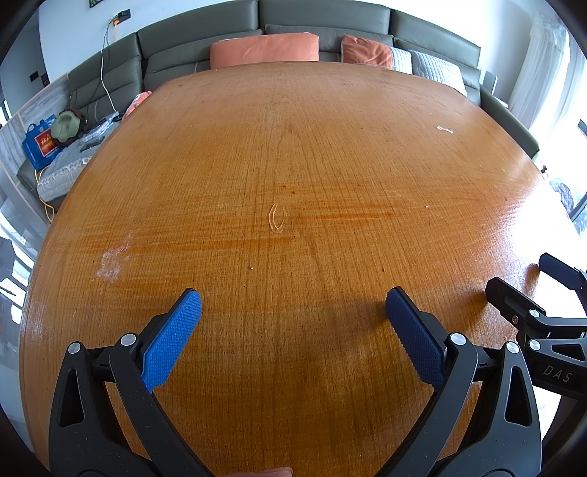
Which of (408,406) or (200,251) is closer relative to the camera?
(408,406)

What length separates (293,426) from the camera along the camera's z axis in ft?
0.245

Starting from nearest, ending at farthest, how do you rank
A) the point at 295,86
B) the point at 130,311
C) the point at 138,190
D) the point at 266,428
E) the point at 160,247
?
the point at 266,428 < the point at 130,311 < the point at 160,247 < the point at 138,190 < the point at 295,86

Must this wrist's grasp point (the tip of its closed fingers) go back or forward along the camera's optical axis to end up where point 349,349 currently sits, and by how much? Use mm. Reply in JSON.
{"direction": "back", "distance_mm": 33}

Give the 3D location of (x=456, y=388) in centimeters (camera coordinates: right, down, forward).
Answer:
(4.6, 4.4, 4.1)

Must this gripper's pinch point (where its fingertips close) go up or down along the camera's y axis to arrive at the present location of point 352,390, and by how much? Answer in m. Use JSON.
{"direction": "down", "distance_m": 0.038}

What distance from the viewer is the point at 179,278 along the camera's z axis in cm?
11.5

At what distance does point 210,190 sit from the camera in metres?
0.155

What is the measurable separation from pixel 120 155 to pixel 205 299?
0.717ft

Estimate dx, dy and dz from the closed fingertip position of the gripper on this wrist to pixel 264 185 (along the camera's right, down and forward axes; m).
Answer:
(-0.022, -0.070, 0.028)

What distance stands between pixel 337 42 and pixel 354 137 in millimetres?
1213

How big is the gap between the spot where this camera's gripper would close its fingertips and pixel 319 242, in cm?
3.4

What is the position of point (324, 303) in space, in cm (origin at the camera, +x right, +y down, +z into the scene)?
(1.5, 3.5, 11.1)

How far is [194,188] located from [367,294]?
13.9 centimetres

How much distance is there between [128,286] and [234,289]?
7.1 centimetres

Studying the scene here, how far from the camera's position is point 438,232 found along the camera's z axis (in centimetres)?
13.9

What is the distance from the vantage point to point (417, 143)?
0.682ft

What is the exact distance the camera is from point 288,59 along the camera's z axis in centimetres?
87.8

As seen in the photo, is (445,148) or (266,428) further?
(445,148)

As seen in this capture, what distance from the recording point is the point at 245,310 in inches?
4.23

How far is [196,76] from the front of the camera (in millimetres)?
367

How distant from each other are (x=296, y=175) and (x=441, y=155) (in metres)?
0.167

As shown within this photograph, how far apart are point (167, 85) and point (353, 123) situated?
0.419 m

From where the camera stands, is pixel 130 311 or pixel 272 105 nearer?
pixel 130 311

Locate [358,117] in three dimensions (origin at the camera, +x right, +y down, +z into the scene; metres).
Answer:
(0.073, -0.135, 0.231)

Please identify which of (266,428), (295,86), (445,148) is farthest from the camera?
(295,86)

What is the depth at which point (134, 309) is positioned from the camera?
10.1cm
